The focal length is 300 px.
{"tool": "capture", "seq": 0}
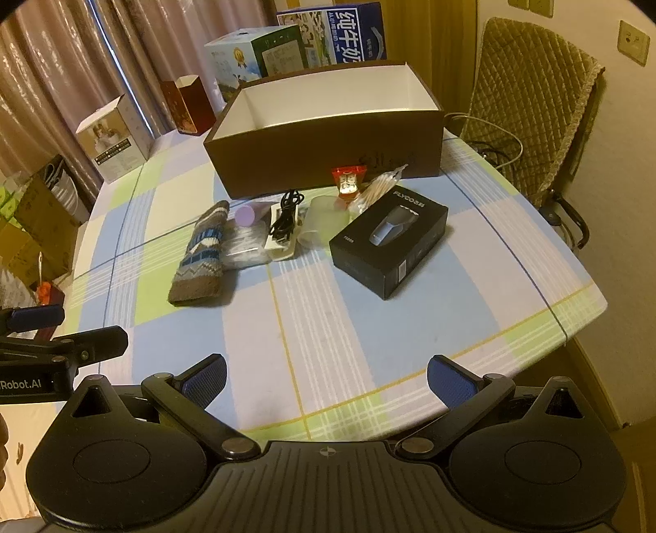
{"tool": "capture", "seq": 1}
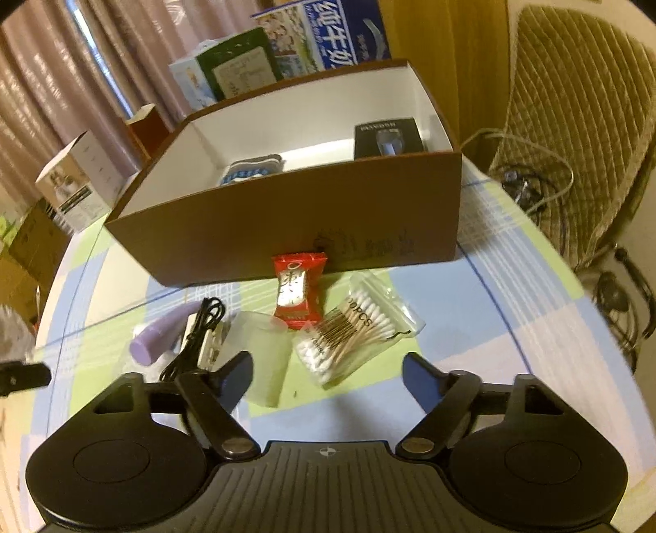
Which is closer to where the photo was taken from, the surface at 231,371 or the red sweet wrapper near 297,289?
surface at 231,371
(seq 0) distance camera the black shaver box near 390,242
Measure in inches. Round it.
13
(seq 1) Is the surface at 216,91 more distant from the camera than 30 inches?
No.
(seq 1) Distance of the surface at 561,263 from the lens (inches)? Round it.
9
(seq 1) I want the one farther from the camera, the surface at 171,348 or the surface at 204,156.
surface at 204,156
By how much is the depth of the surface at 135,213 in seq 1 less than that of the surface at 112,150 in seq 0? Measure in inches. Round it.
13
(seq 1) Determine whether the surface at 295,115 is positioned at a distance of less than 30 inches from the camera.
Yes.
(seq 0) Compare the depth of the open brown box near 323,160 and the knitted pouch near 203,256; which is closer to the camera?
knitted pouch
